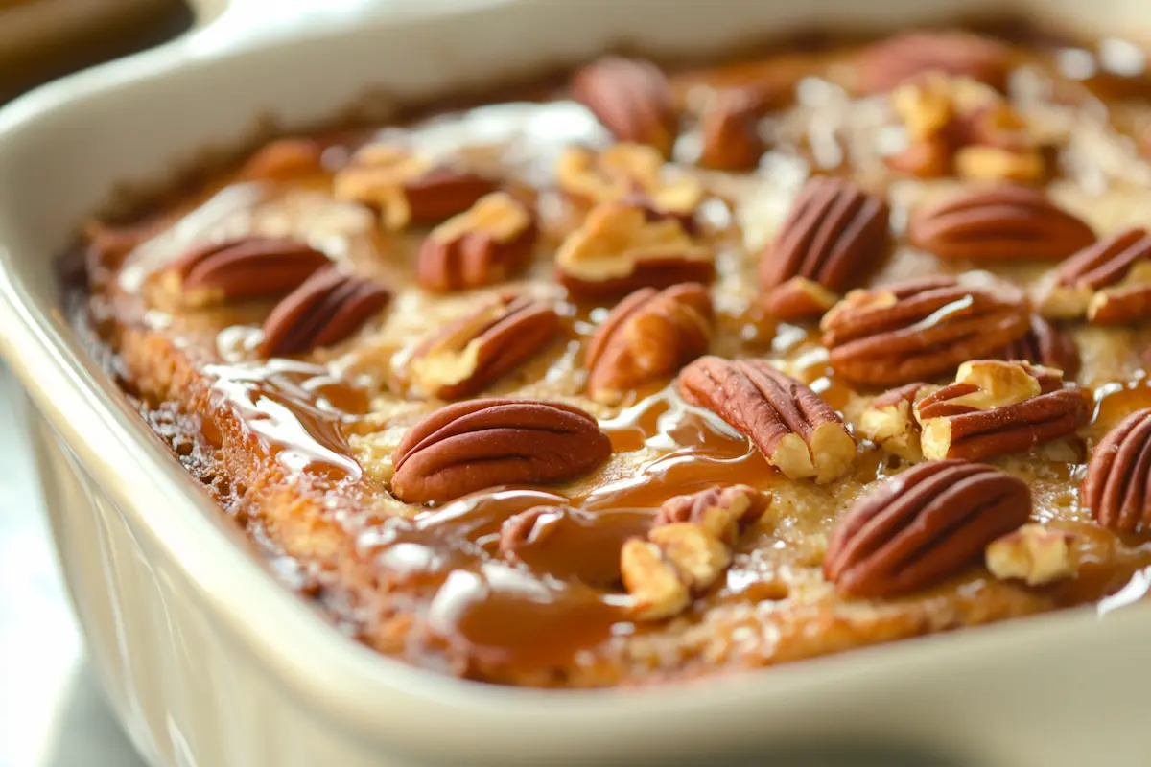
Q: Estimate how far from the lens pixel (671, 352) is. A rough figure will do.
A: Roughly 304 mm from the viewpoint.
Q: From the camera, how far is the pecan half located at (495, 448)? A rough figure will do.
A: Maybe 281 mm.
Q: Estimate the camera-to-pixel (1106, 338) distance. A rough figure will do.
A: That's 311 mm.
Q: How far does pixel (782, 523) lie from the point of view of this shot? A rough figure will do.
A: That's 275 mm.
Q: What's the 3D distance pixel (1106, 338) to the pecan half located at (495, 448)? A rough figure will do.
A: 103 mm or so.
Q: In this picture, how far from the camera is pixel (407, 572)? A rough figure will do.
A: Maybe 266 mm.
